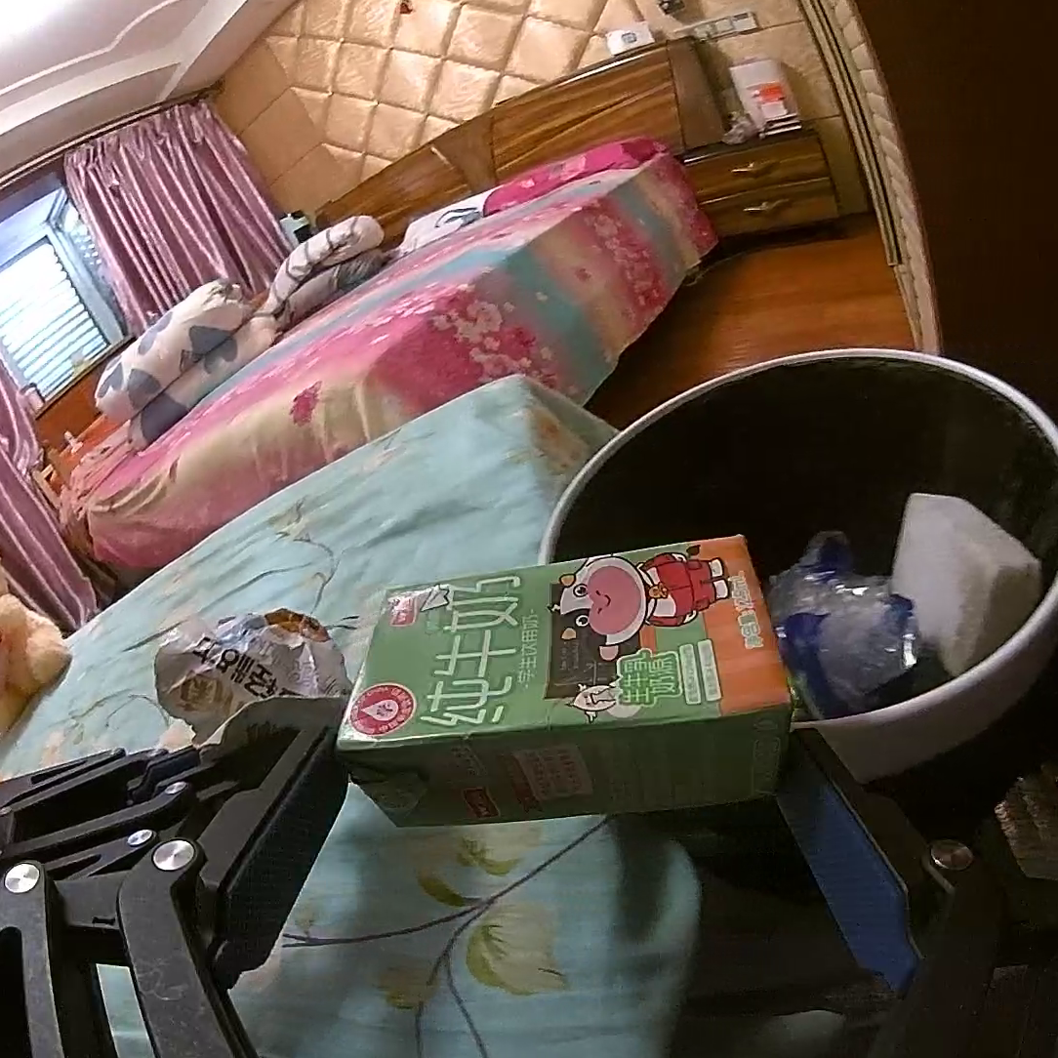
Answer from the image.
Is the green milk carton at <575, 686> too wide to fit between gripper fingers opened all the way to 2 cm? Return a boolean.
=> True
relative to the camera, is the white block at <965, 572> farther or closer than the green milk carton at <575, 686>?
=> farther
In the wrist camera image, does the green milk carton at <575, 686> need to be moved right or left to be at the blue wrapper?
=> right
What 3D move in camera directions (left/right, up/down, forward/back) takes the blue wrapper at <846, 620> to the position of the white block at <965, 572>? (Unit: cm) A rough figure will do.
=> 4 right, 1 up, 2 back
